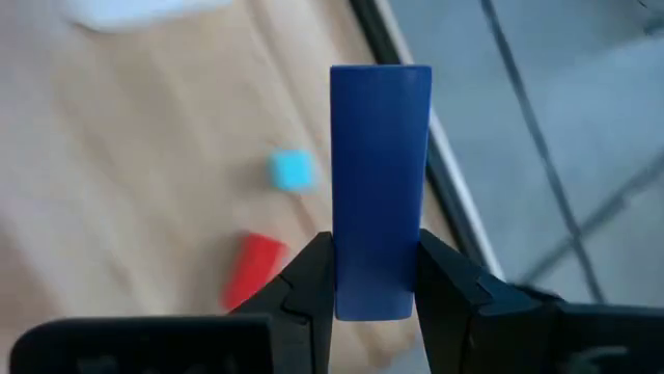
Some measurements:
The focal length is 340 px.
### So how far away from us is the purple block at pixel x=381, y=177 in this picture (inches)? Round it.
About 3 in

### From where this photo was taken, how far away is pixel x=255, y=239 (inches)? Round it.
About 10 in

### Is pixel x=509, y=181 or is pixel x=355, y=356 the farther one from the camera?
Pixel x=509, y=181

### What's the distance from my viewpoint to pixel x=87, y=296 (inches)? Round it.
About 9 in

### Camera-to-pixel x=503, y=195 range (inches)? Round it.
About 64 in

### Please tell me the depth of pixel x=245, y=190 as seen from the camera. (Unit: inches) Round it.
About 11 in

